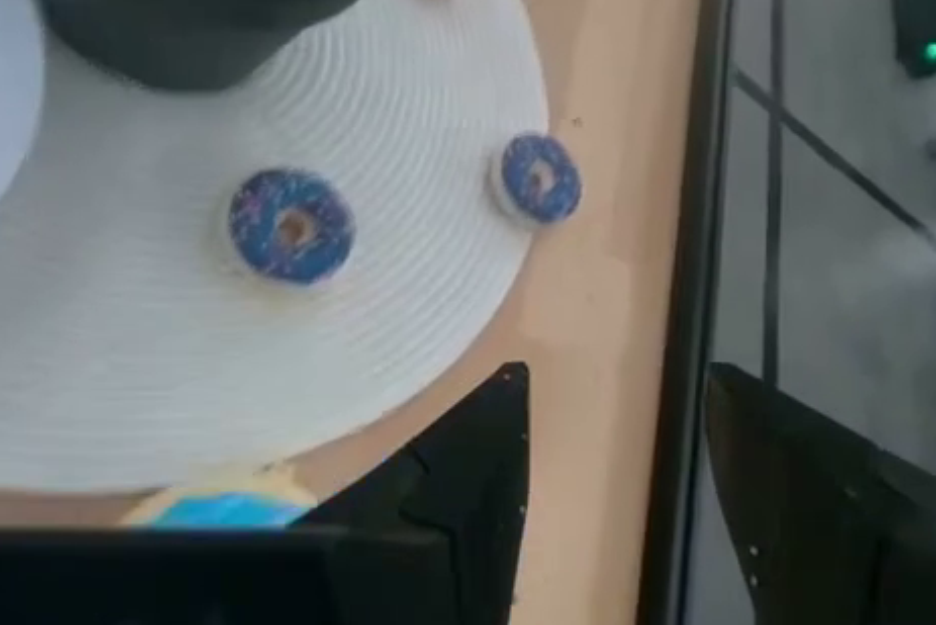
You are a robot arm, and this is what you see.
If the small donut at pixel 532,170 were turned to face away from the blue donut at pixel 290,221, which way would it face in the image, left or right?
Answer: Right.
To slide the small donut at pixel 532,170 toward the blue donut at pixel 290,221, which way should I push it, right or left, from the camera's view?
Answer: Left.
